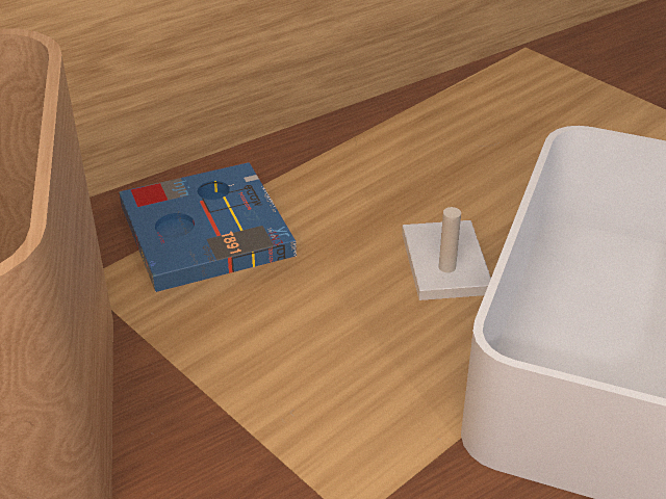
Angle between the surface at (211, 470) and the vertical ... 90 degrees
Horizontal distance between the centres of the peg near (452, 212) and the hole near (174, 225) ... 18 cm
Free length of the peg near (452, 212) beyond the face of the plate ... 4 cm
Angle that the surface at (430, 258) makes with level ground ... 0 degrees
